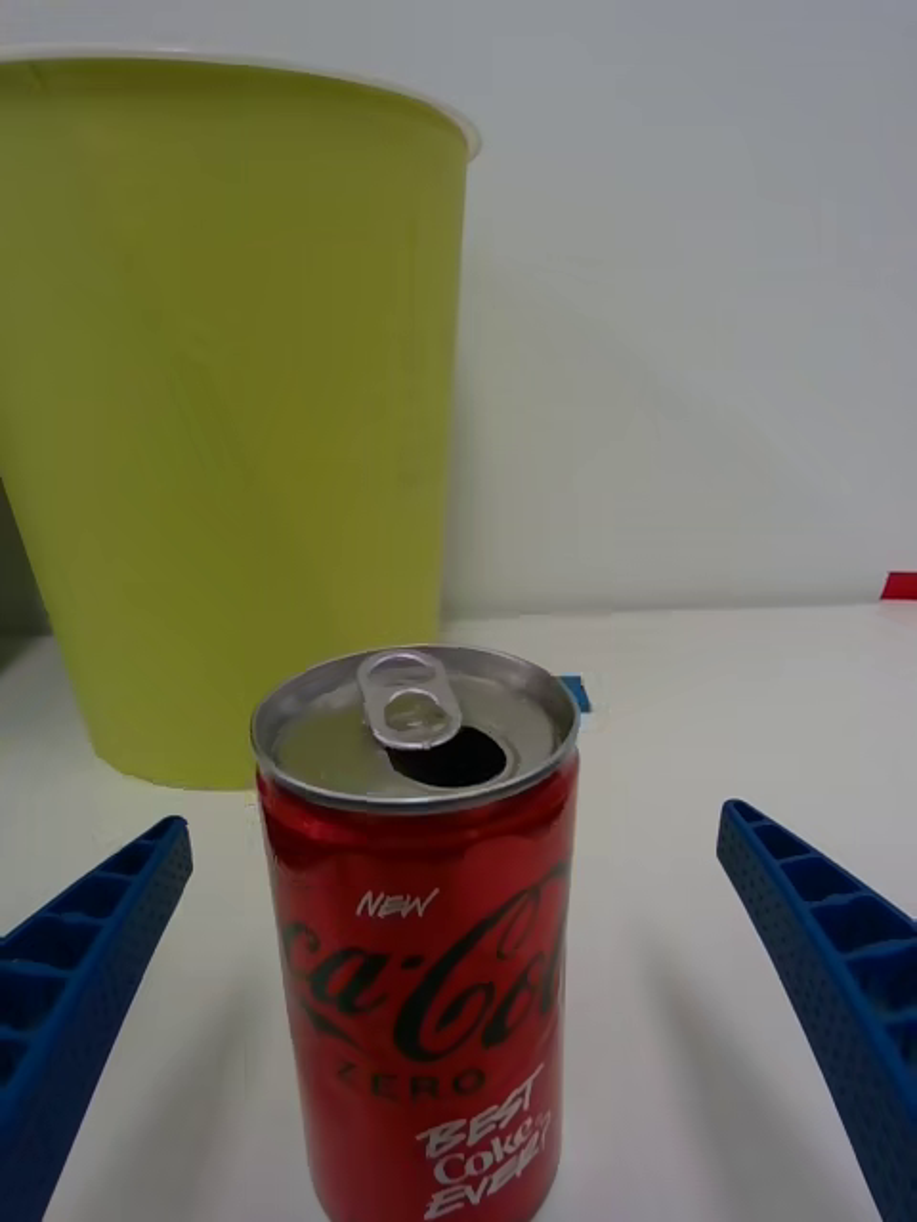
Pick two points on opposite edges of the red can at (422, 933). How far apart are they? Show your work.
Physical span ≈ 4.7 cm
Opposite edges: (277, 933), (566, 933)
Apparent span = 566 − 277 = 289 px
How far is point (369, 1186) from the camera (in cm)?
12.6
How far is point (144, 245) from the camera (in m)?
0.20
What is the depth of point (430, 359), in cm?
26.7
